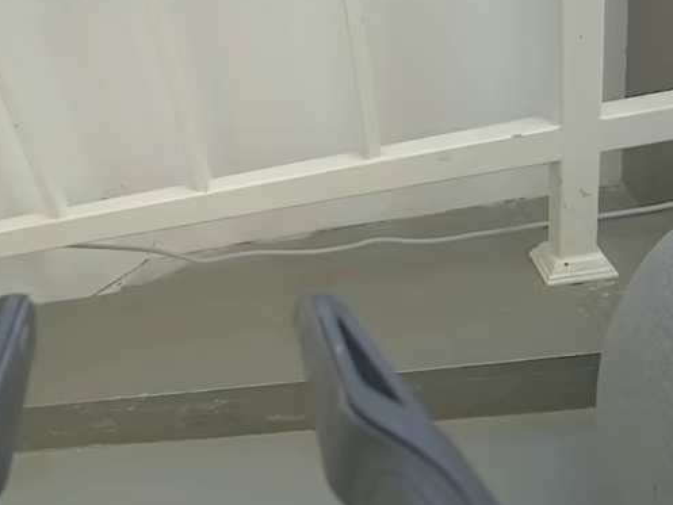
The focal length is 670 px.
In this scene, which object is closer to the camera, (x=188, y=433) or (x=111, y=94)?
(x=188, y=433)

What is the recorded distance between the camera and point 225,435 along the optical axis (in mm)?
773

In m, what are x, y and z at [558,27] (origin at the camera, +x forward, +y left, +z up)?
(0.721, -0.207, 0.218)

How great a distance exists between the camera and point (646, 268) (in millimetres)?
493

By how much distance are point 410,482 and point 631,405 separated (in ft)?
1.43

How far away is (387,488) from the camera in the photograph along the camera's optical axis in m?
0.08

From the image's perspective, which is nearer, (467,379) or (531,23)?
(467,379)

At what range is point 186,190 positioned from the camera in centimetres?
77.6

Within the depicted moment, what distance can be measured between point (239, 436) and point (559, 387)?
0.34m

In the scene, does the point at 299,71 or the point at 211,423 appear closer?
the point at 211,423

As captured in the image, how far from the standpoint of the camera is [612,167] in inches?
41.84

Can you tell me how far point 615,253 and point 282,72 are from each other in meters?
0.47

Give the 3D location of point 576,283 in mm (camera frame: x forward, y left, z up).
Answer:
(831, -255, -35)

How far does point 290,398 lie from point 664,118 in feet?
1.52

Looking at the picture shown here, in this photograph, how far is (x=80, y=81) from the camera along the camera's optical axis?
3.077ft

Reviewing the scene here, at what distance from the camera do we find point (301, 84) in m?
0.98

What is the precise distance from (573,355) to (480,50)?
449mm

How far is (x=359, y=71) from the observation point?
0.72m

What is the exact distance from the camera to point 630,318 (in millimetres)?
488

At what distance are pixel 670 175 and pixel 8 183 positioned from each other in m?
0.90

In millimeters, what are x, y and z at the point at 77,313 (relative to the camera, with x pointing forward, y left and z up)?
(927, 375, -92)
